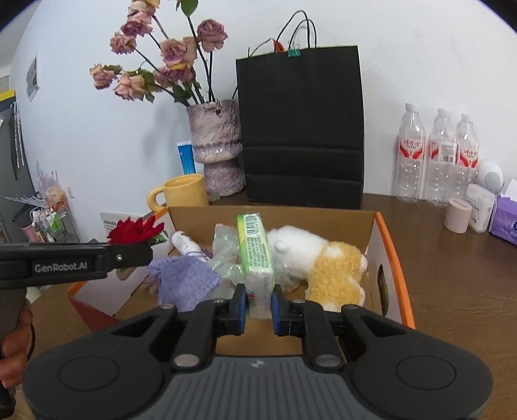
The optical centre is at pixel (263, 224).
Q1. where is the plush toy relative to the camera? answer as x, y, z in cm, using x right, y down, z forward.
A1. (6.7, 2.9, 23.8)

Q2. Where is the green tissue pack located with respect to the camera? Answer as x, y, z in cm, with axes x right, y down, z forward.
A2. (-0.1, 1.2, 13.5)

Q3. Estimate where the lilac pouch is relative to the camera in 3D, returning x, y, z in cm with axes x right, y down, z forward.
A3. (-7.9, 5.1, 25.4)

